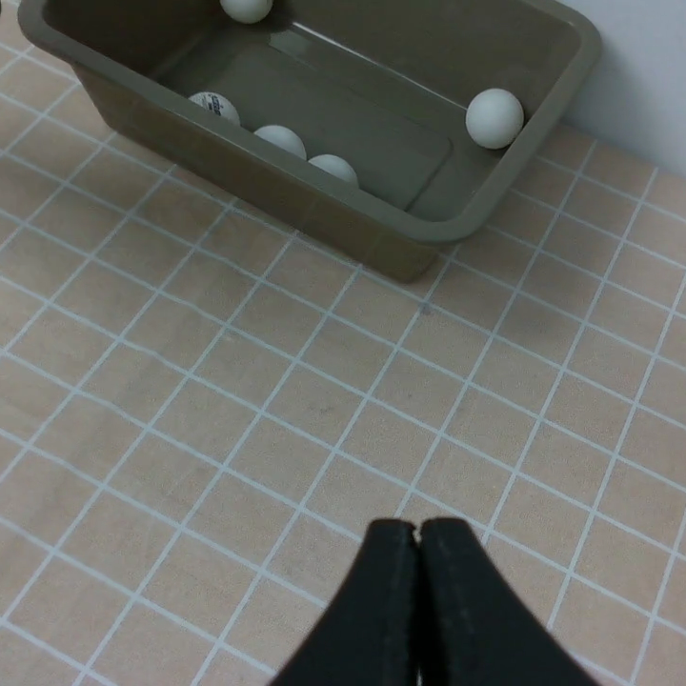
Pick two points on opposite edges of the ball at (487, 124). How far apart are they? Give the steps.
True size ≈ 3.9 cm
Edges: (473, 139), (515, 97)
Size in the image = sqrt((515 - 473)^2 + (139 - 97)^2) = 59 px
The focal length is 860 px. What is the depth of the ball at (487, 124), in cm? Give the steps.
Depth = focal length * true size / size in the image = 860 * 3.9 / 59 = 56.8 cm
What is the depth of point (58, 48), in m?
0.486
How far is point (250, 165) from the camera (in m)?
0.501
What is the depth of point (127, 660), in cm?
41.4
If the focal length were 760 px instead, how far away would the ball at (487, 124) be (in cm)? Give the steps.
Depth = focal length * true size / size in the image = 760 * 3.9 / 59 = 50.2 cm
